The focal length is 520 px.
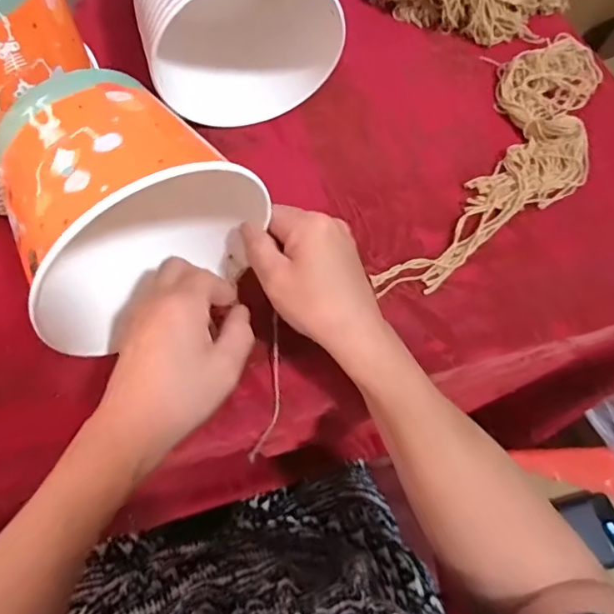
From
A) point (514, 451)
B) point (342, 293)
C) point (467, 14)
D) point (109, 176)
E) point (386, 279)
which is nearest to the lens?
point (109, 176)

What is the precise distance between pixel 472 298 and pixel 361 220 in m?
0.110

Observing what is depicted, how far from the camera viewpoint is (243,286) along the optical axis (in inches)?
15.62

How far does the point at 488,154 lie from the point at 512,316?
16.5 centimetres

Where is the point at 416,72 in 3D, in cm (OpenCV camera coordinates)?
(11.6, -25.5, 53.6)

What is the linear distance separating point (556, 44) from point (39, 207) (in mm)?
555

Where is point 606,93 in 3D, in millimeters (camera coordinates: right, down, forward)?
(313, -231, 553)

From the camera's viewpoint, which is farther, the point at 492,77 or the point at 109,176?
the point at 492,77

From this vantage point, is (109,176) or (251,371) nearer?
(109,176)

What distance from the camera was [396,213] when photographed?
466 millimetres

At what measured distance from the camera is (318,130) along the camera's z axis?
0.492 meters

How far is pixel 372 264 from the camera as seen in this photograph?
1.465 ft

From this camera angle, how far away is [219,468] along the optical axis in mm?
549

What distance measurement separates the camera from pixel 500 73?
545 mm

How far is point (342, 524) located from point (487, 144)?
0.402 m

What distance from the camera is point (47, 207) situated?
0.268m

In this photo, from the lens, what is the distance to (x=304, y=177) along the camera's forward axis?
0.474 metres

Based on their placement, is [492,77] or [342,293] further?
[492,77]

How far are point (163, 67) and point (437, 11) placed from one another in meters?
0.321

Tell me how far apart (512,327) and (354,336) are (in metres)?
0.167

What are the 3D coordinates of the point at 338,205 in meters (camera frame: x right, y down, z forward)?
(0.026, -0.095, 0.462)

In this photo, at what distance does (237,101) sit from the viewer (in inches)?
17.87

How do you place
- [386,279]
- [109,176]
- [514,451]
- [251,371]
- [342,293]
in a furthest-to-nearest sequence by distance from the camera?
[514,451]
[386,279]
[251,371]
[342,293]
[109,176]
